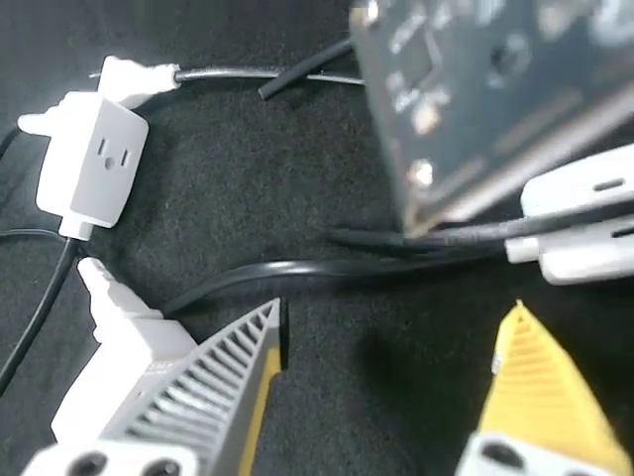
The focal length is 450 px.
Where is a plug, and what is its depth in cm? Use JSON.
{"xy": [97, 136], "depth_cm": 18.0}
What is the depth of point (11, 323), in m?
0.22
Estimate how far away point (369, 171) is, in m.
0.16
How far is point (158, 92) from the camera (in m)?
0.21
